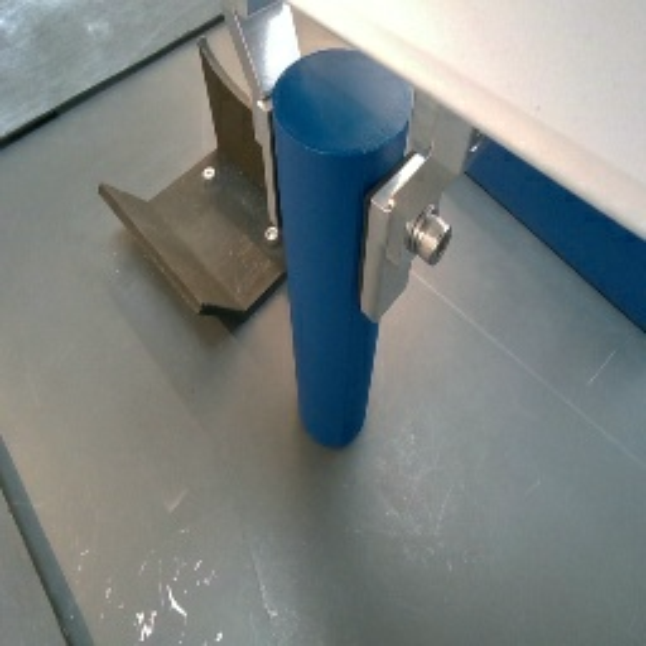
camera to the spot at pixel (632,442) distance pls ~218mm.
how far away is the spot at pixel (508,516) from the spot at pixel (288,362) ~138mm.
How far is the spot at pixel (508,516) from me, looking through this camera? ~203mm.
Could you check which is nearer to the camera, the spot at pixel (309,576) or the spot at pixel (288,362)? The spot at pixel (309,576).
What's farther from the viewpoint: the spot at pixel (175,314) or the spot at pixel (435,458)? The spot at pixel (175,314).
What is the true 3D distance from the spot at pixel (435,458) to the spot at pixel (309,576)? ~83mm.
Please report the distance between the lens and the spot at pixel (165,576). ~195mm.
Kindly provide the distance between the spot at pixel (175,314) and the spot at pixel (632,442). ~282mm.
